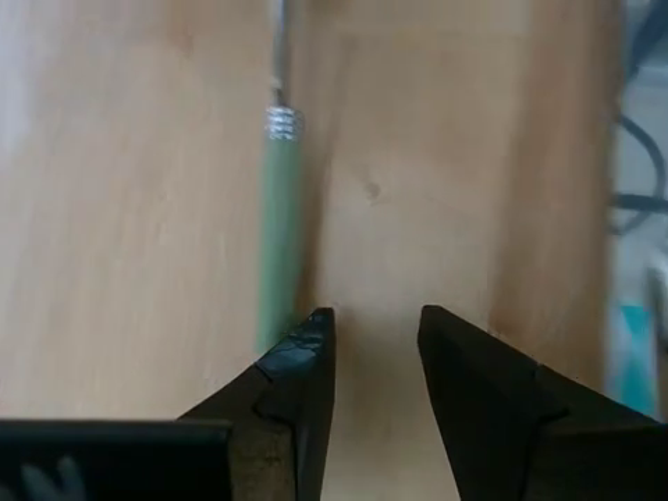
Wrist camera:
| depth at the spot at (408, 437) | 10.5 centimetres |
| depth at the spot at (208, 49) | 13.3 centimetres |
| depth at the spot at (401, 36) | 11.9 centimetres |
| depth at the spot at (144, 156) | 13.3 centimetres |
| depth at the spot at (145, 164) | 13.2 centimetres |
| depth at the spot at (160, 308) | 12.5 centimetres |
